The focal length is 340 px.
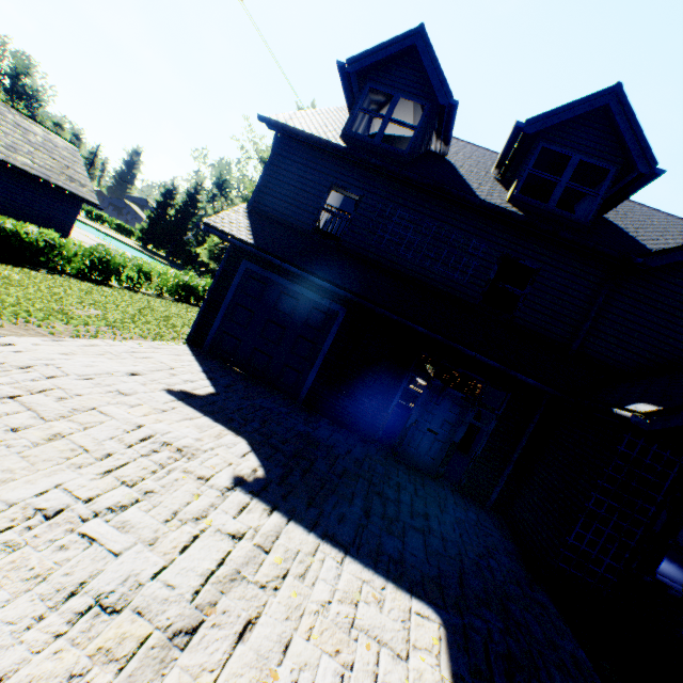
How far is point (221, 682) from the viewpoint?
2.63 m

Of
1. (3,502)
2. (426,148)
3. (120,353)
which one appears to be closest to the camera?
(3,502)

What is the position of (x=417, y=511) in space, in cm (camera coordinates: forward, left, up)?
(661, -148, -329)

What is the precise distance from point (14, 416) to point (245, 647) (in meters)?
3.81

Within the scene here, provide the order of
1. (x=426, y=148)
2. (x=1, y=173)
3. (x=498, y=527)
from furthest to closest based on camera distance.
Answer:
(x=1, y=173) → (x=426, y=148) → (x=498, y=527)

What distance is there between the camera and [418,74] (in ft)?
31.1

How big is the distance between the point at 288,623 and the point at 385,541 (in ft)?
7.25

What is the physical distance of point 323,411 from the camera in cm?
956

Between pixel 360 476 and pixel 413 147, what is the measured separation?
28.5 feet

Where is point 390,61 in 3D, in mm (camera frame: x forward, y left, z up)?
(9578, -1362, 7857)

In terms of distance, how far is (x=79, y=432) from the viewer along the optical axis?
14.4ft

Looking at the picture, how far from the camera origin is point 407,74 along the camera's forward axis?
9.55m

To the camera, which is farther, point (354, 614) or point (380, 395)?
point (380, 395)

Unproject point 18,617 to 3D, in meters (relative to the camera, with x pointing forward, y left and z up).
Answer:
(2.47, 2.33, -1.99)

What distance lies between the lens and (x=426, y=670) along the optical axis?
3.43 metres

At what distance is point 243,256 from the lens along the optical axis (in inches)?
399

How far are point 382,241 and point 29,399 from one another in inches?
314

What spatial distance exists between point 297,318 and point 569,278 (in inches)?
280

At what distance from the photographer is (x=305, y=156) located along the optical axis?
32.3 ft

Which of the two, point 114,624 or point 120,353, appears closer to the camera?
point 114,624

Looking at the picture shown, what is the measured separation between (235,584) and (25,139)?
21020 millimetres

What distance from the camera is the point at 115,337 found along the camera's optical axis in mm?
7891
